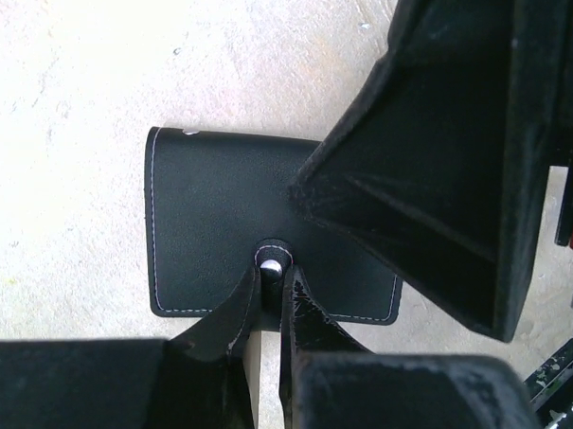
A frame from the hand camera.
depth of the closed card holder seen at (216, 220): 14.7cm.
the closed card holder seen at (216, 220) / point (116, 0) distance: 9.8cm.
nearest pick (point (375, 134), point (58, 281)): Point (375, 134).
point (116, 0) z-depth: 15.0cm.
point (76, 123) rearward offset from point (312, 212): 3.3cm.
proximity winner point (20, 14) vs point (572, 196): Point (572, 196).
point (58, 281) ↔ point (76, 123) distance: 7.0cm.
